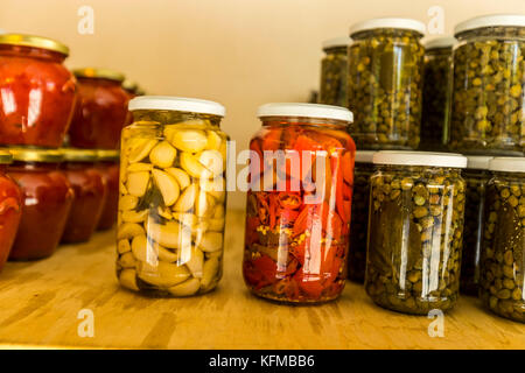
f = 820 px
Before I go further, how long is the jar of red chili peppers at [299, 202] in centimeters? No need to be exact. I make the jar of red chili peppers at [299, 202] about 15 centimeters.
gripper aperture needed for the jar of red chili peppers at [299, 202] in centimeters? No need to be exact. It measures about 8 centimeters.
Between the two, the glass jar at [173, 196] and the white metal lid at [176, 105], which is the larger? Going with the glass jar.
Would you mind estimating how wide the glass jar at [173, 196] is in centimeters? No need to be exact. About 8 centimeters across.
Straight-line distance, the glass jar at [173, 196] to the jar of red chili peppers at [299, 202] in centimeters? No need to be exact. Around 9 centimeters.
